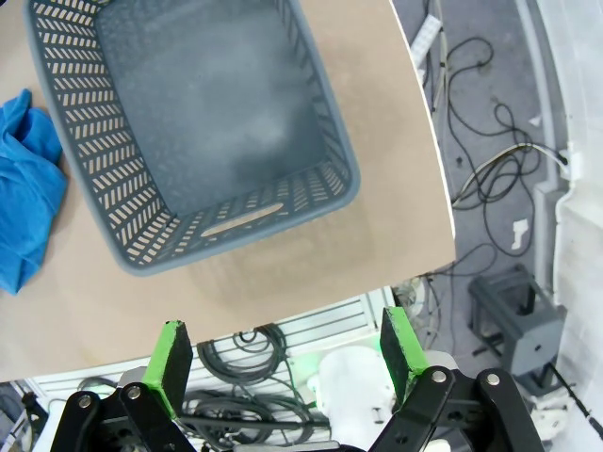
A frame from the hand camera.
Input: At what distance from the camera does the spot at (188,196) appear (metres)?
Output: About 0.378 m
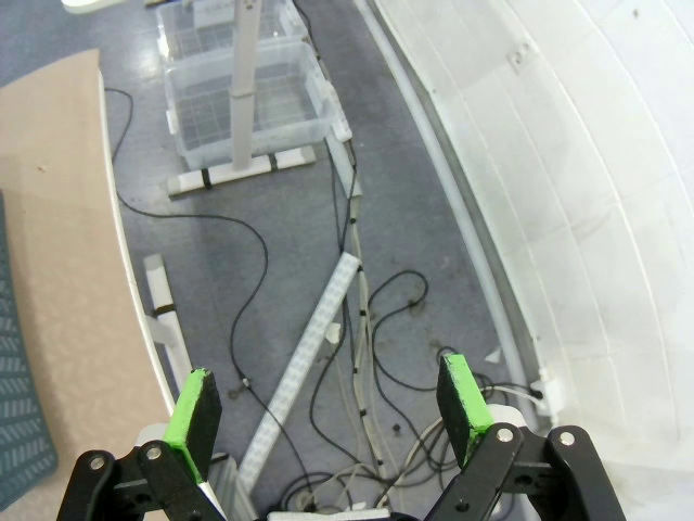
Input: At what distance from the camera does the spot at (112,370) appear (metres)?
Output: About 0.272 m
